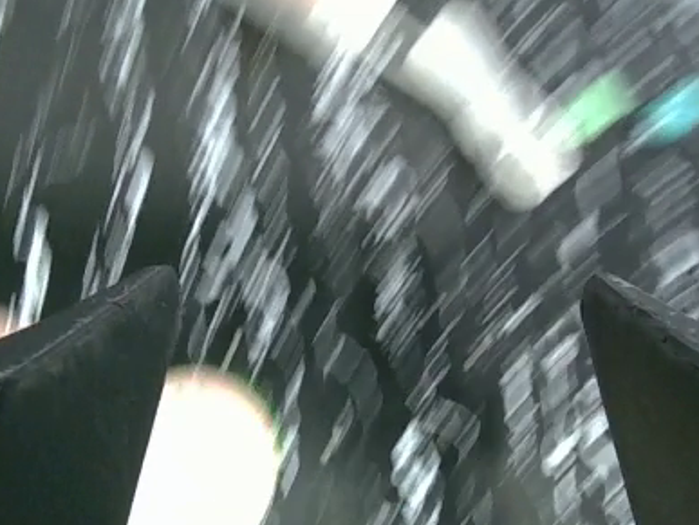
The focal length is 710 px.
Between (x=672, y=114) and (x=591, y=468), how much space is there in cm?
37.4

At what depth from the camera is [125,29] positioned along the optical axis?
18.98 inches

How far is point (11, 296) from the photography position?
1.357 ft

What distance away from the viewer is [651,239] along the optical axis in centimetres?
63.9

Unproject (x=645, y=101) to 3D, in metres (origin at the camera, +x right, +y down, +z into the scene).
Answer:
(0.302, -0.163, 0.688)

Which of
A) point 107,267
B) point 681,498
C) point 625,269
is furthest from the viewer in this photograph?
point 625,269

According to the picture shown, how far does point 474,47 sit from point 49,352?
0.53 metres

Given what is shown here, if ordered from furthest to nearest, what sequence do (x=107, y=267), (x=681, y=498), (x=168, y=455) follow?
(x=107, y=267) → (x=168, y=455) → (x=681, y=498)

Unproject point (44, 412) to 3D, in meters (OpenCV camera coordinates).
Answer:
(-0.040, 0.020, 0.097)

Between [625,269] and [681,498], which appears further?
[625,269]

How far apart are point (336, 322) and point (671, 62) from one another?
496 mm

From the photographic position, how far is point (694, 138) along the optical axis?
706 millimetres

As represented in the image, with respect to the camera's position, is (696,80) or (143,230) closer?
(143,230)

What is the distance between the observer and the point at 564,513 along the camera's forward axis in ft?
1.73

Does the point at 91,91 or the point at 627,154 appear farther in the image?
the point at 627,154

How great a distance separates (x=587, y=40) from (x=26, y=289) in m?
0.55

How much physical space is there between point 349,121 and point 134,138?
160 millimetres

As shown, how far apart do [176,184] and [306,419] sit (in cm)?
17.5

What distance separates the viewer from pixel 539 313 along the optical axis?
22.20 inches

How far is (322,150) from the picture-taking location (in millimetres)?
521

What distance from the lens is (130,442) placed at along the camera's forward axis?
0.426ft

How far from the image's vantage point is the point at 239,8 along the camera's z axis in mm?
523

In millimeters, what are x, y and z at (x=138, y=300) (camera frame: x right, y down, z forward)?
(-38, 7, 131)
